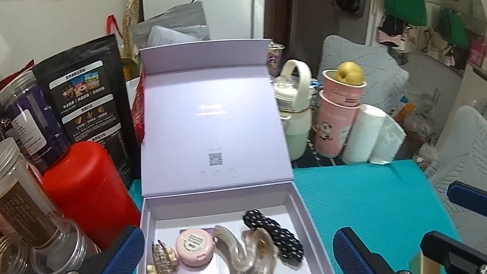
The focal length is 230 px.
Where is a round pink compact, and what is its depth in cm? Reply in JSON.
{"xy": [194, 246], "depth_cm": 27.3}
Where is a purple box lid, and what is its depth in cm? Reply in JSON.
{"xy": [213, 125], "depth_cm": 35.2}
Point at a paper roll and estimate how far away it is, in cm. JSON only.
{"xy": [370, 116], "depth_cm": 38.3}
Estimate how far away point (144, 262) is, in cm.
25.3
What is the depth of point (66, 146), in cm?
23.8
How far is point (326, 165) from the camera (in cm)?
46.3
